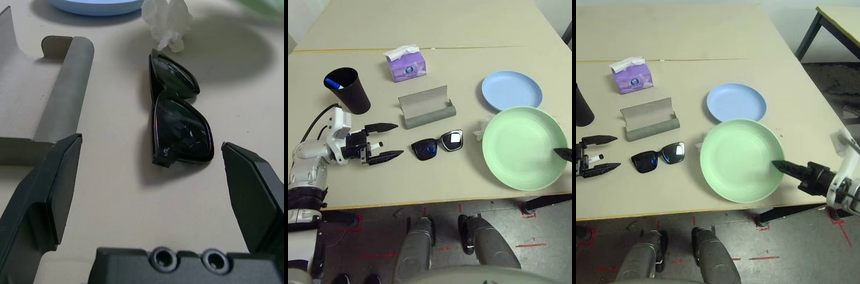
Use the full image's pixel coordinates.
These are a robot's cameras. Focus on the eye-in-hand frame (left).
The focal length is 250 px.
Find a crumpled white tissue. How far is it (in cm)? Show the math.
Position in the image: (168, 20)
Edges: (150, 31), (190, 13)
Size in the image = √((190 − 150)² + (31 − 13)²) = 44 px
True size ≈ 5.2 cm
Distance from the camera = focal length × true size / size in the image = 250 × 5.2 / 44 = 29.5 cm
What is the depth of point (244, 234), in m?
0.098
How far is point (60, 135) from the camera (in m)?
0.166
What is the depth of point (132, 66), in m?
0.280
